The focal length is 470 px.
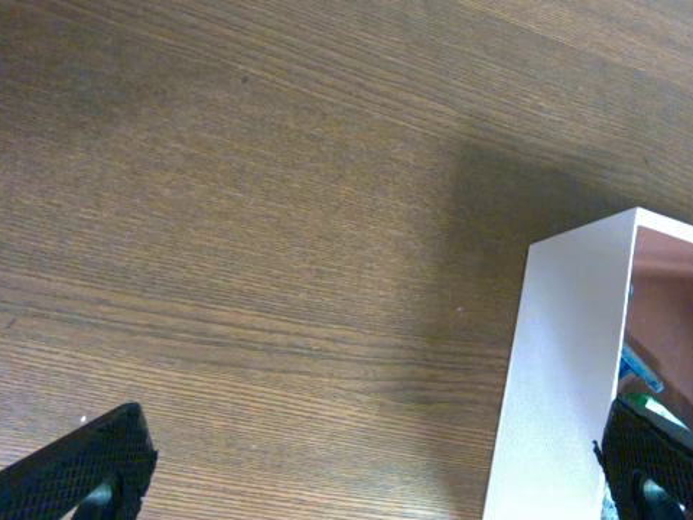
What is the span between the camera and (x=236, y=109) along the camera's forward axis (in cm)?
28.4

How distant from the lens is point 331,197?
0.285 metres

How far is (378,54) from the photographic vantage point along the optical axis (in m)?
0.308

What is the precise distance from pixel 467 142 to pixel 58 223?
245mm

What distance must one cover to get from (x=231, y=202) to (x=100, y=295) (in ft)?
0.273

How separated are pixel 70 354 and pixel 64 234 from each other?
0.204 feet

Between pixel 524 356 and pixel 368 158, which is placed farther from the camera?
pixel 368 158

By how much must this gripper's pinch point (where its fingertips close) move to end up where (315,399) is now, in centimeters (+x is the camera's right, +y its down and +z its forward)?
(-2.3, 4.4, 16.7)

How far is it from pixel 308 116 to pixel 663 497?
26.3 cm

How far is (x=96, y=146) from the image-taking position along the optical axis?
266mm

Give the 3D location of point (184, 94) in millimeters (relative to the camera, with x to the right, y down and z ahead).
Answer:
(-94, -96, 280)

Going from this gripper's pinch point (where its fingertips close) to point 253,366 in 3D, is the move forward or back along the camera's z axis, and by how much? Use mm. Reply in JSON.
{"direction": "forward", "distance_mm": 164}

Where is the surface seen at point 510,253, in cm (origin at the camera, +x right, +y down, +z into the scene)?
(10.8, -0.4, 30.0)

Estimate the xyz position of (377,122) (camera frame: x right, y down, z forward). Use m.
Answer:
(0.020, -0.088, 0.299)

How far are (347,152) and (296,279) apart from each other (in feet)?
0.280

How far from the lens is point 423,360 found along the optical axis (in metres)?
0.277

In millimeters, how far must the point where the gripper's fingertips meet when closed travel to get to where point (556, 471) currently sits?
167

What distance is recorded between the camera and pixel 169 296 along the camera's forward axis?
258mm

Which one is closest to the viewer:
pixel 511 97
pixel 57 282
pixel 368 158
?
pixel 57 282

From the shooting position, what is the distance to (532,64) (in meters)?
0.330

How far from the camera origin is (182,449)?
0.808 feet

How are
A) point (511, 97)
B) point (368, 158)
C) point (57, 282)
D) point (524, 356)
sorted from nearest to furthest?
point (57, 282) < point (524, 356) < point (368, 158) < point (511, 97)

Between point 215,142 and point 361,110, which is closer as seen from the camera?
point 215,142

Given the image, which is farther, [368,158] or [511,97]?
[511,97]

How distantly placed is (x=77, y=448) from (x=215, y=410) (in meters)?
0.184

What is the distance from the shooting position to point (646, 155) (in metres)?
0.335

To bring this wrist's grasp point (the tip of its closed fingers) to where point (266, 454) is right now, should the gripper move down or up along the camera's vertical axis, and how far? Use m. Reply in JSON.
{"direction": "down", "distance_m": 0.070}
